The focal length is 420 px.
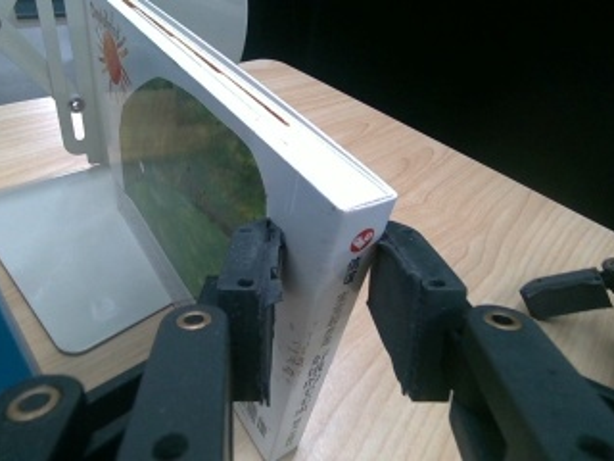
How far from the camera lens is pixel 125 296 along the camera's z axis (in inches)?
8.09

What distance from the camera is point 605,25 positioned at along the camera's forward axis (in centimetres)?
54.5

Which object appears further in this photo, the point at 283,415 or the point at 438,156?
the point at 438,156

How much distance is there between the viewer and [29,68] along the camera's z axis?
221 millimetres

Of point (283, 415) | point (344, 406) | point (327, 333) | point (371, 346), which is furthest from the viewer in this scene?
point (371, 346)

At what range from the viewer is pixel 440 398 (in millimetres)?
81

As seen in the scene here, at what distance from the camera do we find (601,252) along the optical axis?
0.334 metres

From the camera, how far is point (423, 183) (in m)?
0.358

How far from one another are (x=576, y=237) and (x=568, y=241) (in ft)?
0.036

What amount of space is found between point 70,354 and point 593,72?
67.0 cm

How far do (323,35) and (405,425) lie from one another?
1171mm

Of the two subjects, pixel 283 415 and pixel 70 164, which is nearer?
pixel 283 415

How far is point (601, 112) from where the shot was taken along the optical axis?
0.568m

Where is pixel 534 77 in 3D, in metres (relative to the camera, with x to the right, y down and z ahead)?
(0.334, -0.225, 0.633)

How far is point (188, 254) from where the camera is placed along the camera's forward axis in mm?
174

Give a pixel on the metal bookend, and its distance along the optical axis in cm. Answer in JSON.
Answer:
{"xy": [64, 260], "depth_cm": 21.3}

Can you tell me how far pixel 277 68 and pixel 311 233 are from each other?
461 millimetres

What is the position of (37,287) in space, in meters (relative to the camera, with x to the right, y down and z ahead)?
(-0.135, 0.028, 0.197)
